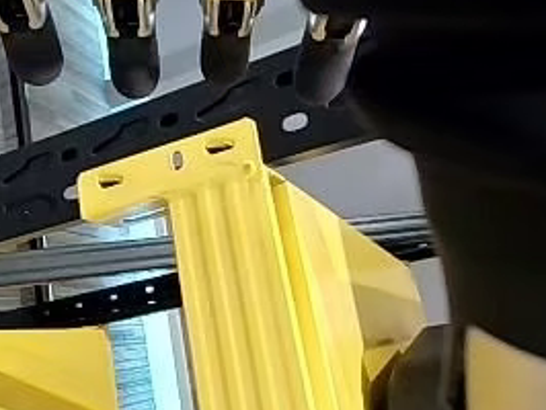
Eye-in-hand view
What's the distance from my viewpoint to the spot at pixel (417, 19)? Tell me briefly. Looks like 6.0 centimeters.
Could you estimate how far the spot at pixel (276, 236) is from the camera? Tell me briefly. 26.2 centimeters from the camera.
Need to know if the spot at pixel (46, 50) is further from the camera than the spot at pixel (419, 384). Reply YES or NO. NO.
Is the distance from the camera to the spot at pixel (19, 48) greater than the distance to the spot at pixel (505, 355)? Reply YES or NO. YES.
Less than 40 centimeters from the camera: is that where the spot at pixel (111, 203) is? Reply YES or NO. YES.
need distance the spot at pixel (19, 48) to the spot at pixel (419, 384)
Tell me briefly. About 25.9 centimeters.
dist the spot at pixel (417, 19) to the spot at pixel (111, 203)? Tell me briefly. Around 24.5 centimeters.
